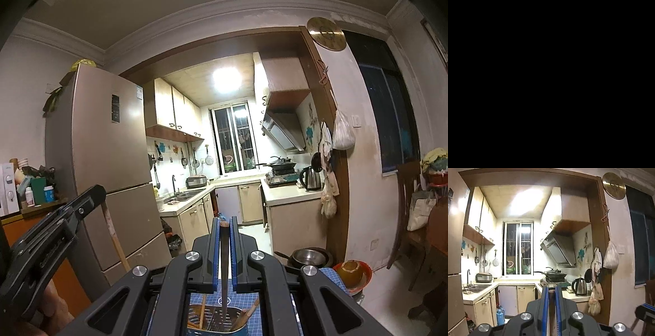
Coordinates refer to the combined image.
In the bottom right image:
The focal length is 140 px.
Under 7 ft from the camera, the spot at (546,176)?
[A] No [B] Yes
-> [B] Yes
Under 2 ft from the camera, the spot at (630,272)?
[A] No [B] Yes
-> [A] No
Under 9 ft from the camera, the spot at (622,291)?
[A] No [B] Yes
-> [B] Yes
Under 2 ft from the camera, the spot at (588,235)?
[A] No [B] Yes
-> [A] No
